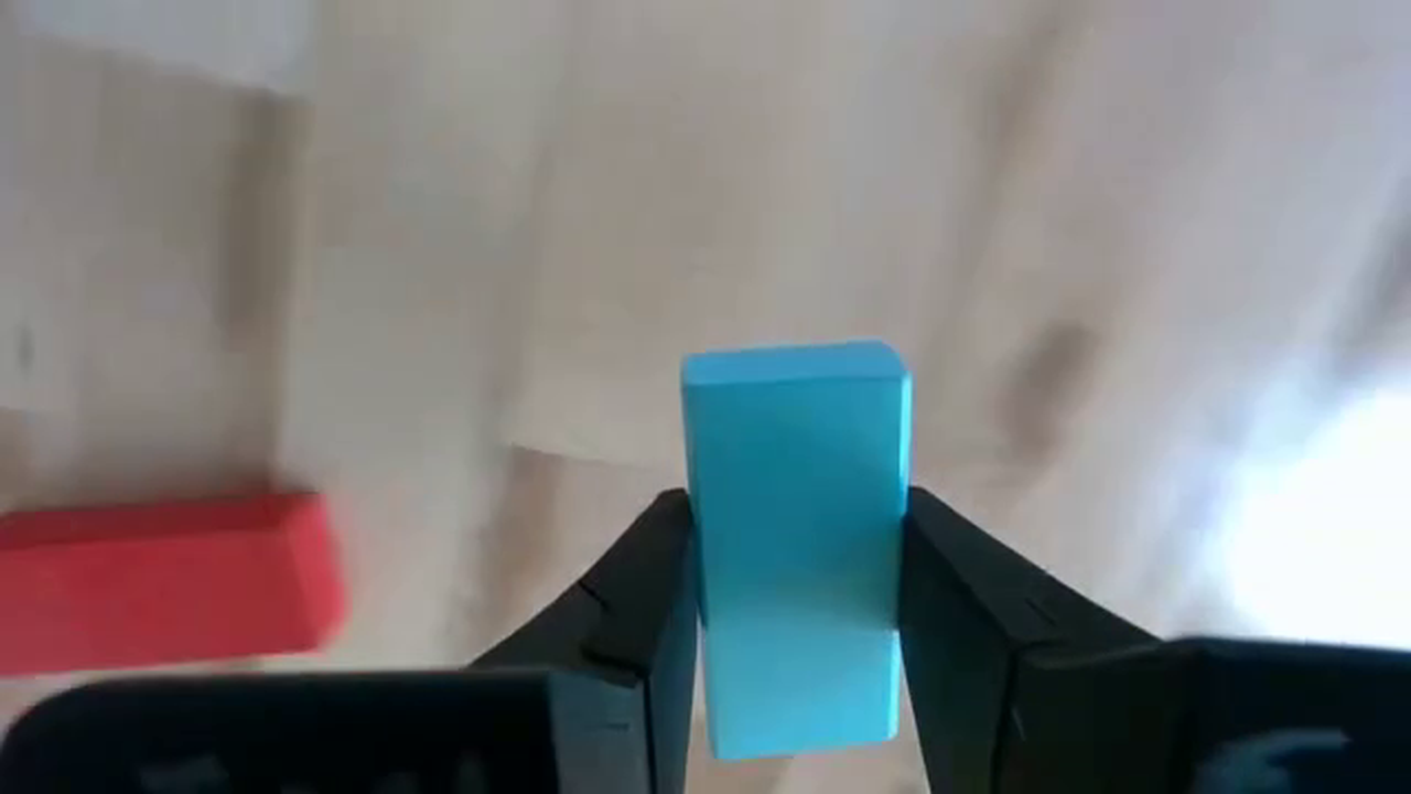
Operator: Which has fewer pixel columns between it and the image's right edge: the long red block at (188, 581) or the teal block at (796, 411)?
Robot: The teal block.
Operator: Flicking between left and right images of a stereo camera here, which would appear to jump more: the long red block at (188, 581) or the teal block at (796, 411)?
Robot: The teal block.
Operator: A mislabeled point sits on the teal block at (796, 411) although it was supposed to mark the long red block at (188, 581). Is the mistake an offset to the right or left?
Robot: Right.
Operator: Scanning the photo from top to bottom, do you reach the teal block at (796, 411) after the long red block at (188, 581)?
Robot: No.
